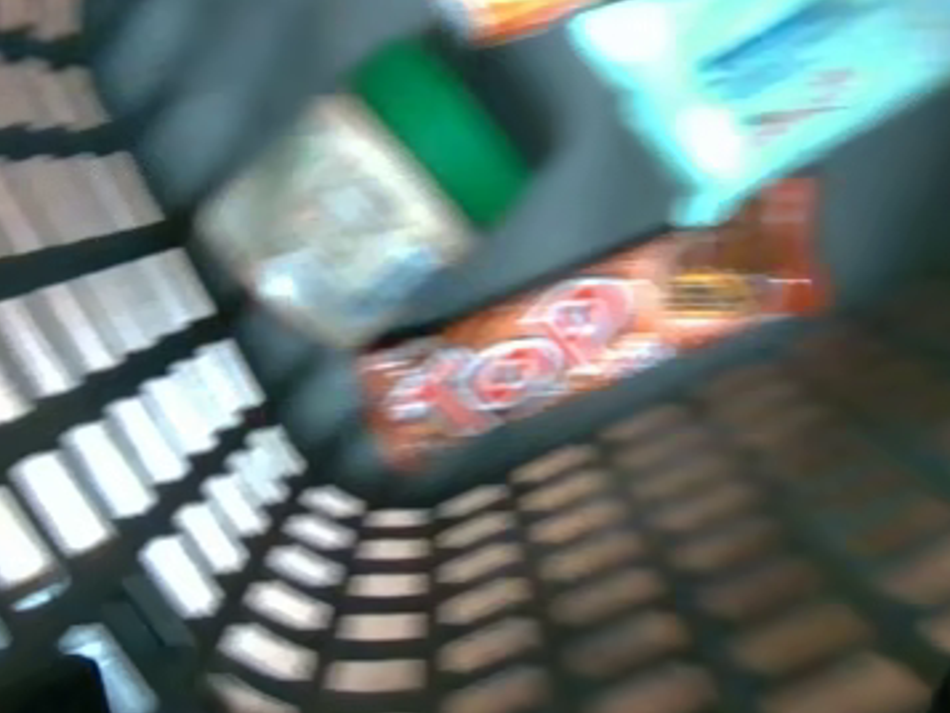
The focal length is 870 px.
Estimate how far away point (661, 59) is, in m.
0.29
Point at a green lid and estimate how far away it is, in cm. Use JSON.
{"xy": [408, 83], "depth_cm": 25.2}
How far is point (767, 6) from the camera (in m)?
0.29
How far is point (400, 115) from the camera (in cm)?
25.1
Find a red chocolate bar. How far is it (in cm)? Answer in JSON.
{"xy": [714, 280], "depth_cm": 31.5}
